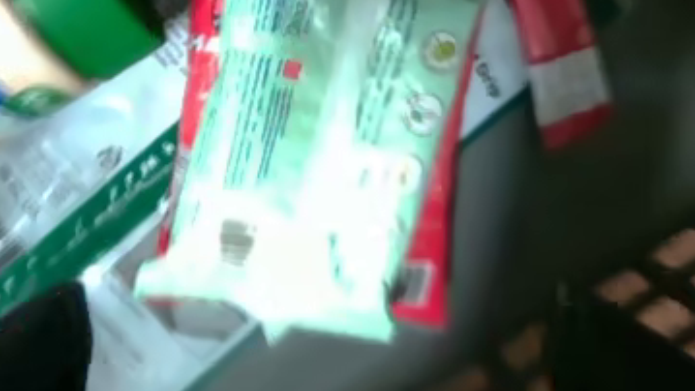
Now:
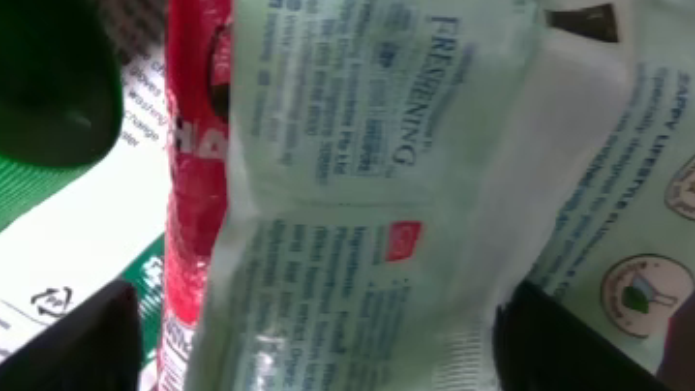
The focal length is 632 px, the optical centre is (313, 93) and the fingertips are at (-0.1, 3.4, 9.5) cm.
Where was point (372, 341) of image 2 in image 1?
[275, 112]
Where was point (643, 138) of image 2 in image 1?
[401, 27]
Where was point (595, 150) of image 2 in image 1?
[377, 29]
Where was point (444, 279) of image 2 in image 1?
[312, 86]
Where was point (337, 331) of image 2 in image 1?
[259, 104]
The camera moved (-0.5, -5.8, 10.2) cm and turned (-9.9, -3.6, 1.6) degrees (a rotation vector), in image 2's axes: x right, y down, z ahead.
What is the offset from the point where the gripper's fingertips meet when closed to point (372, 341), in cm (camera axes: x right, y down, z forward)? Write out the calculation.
Same point in image 1: (275, 112)
Lens distortion: small
Corrected for the turn = (275, 112) rotated by (9.9, 3.6, -1.6) degrees = (314, 3)
Parallax in y = 3 - 341 = -338 px
Pixels from centre = 3 - 93 = -90 px
Depth = (focal length * move down - pixels from centre * move ahead) / parallax = (632 * (-5.8) - (-90) * 10.2) / (-338) = (-3665.6 - (-918)) / (-338) = -2747.6 / (-338) = 8.1 cm
Right of the camera = (x - centre x) * depth / focal length = (372 - 313) * 8.1 / 632 = 0.8 cm
Down from the camera = (y - centre y) * depth / focal length = (341 - 93) * 8.1 / 632 = 3.2 cm
Offset = (right, down, depth) - fingertips = (0.8, 3.2, 8.1) - (-0.1, 3.4, 9.5) = (0.9, -0.2, -1.4) cm
If I closed now, would that point be between the fingertips? yes
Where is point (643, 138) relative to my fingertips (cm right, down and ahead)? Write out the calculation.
Same point in image 1: (401, 27)
Lens distortion: small
Corrected for the turn = (401, 27) rotated by (9.9, 3.6, -1.6) degrees = (442, -91)
Parallax in y = -91 - 138 = -229 px
Pixels from centre = -91 - 93 = -184 px
Depth = (focal length * move down - pixels from centre * move ahead) / parallax = (632 * (-5.8) - (-184) * 10.2) / (-229) = (-3665.6 - (-1876.8)) / (-229) = -1788.8 / (-229) = 7.8 cm
Right of the camera = (x - centre x) * depth / focal length = (643 - 313) * 7.8 / 632 = 4.1 cm
Down from the camera = (y - centre y) * depth / focal length = (138 - 93) * 7.8 / 632 = 0.6 cm
Offset = (right, down, depth) - fingertips = (4.1, 0.6, 7.8) - (-0.1, 3.4, 9.5) = (4.2, -2.8, -1.7) cm
If I closed now, would that point be between the fingertips? no
